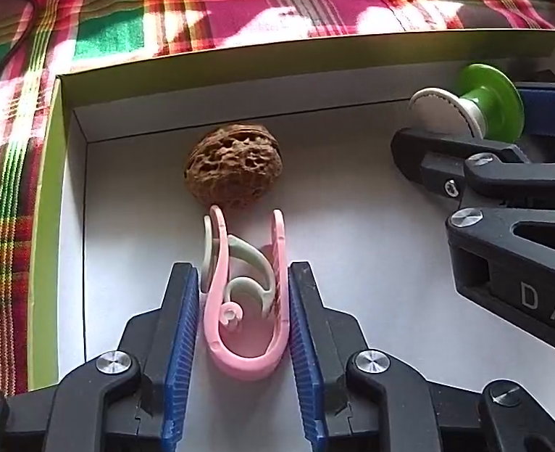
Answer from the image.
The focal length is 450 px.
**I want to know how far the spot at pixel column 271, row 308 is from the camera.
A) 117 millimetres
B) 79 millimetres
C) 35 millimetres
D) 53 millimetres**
A

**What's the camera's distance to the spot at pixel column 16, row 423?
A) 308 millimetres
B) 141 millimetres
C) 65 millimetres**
C

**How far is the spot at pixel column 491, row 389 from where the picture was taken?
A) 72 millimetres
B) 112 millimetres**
A

